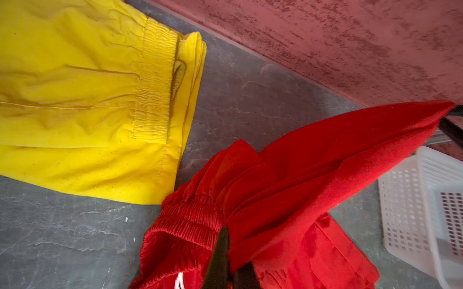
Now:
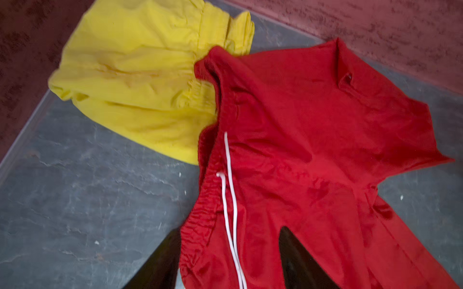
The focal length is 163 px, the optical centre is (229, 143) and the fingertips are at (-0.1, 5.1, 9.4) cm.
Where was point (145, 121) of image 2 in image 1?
[73, 162]
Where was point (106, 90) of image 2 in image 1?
[9, 134]
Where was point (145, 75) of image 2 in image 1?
[69, 109]
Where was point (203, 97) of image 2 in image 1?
[151, 128]
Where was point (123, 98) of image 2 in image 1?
[38, 142]
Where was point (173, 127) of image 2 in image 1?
[113, 166]
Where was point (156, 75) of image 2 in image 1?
[86, 107]
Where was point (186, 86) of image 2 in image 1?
[127, 118]
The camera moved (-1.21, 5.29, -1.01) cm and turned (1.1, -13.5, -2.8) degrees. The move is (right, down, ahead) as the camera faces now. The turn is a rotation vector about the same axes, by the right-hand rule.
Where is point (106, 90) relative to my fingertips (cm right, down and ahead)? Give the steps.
In image 1: (9, 134)
Lens distortion: small, but non-square pixels can throw off triangulation
Depth by eye: about 23.4 cm
Right of the camera: about -17.7 cm
Down from the camera: about -7.1 cm
Offset = (right, down, depth) - fingertips = (-17.7, -7.1, 23.4) - (-0.1, 5.1, 9.4) = (-17.6, -12.2, 14.0) cm
Between the fingers? no
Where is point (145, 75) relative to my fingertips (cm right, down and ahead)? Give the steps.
In image 1: (69, 109)
Lens distortion: small, but non-square pixels can throw off triangulation
Depth by eye: about 25.9 cm
Right of the camera: about -13.5 cm
Down from the camera: about -10.1 cm
Offset = (right, down, depth) - fingertips = (-13.5, -10.1, 25.9) - (-0.1, 5.1, 9.4) = (-13.4, -15.2, 16.5) cm
Between the fingers? no
